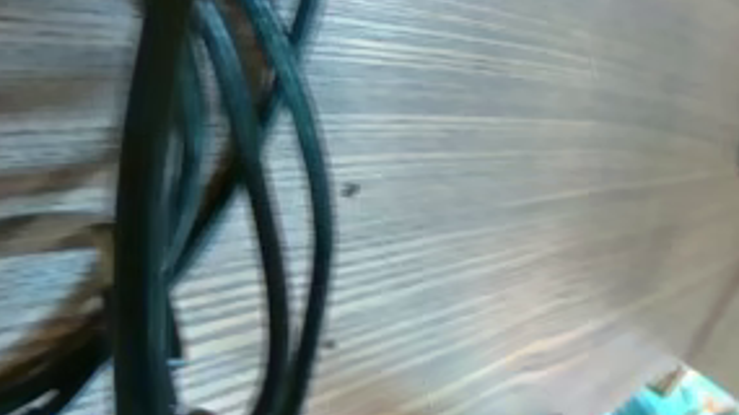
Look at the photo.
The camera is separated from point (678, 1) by 33.7 centimeters.
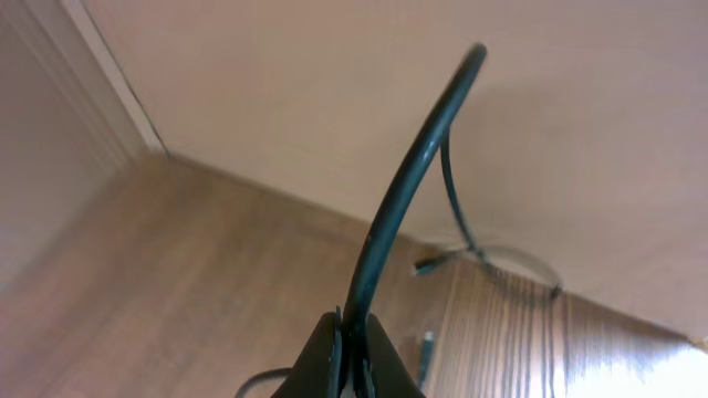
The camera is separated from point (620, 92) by 23.3 centimeters.
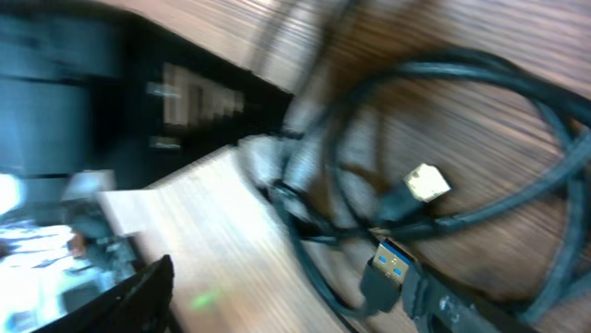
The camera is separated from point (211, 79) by 12.0 centimeters.
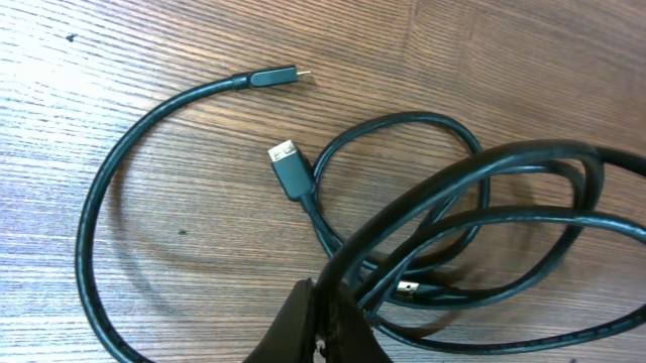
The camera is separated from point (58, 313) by 14.1 centimeters.
